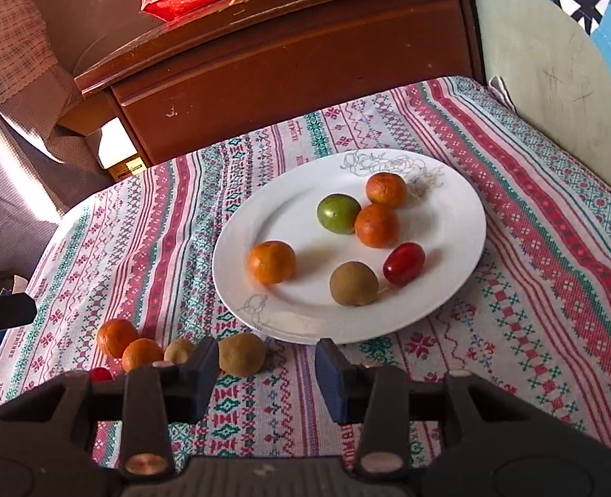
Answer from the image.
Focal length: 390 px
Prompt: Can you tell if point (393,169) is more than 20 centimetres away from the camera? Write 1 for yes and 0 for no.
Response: 1

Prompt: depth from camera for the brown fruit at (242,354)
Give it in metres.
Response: 0.226 metres

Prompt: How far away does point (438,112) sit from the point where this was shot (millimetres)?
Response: 400 millimetres

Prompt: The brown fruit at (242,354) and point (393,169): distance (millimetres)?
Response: 203 millimetres

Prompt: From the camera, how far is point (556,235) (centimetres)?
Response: 23.7 centimetres

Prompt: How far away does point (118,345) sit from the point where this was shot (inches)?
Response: 10.4 inches

